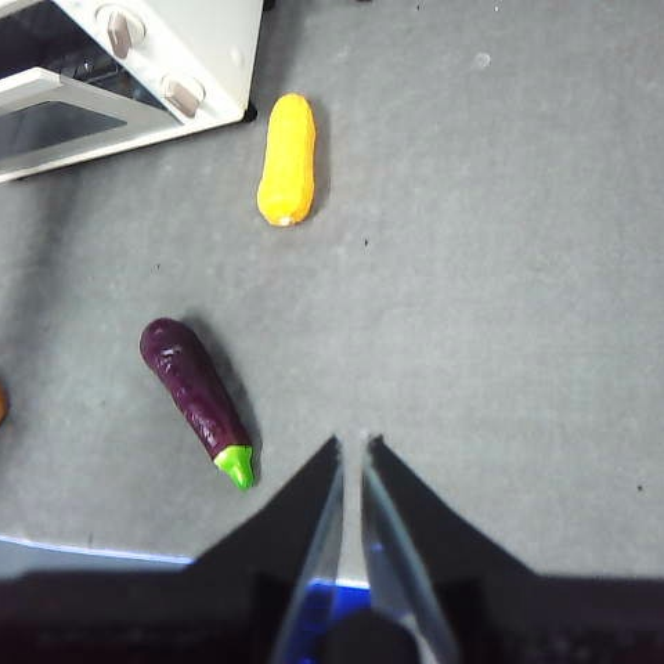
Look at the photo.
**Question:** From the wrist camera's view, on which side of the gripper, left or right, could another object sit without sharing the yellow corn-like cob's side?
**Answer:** right

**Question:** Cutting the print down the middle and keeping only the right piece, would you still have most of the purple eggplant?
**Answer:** no

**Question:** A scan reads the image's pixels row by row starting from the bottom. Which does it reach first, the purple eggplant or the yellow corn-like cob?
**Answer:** the purple eggplant

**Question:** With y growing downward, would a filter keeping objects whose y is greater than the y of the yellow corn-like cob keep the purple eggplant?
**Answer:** yes

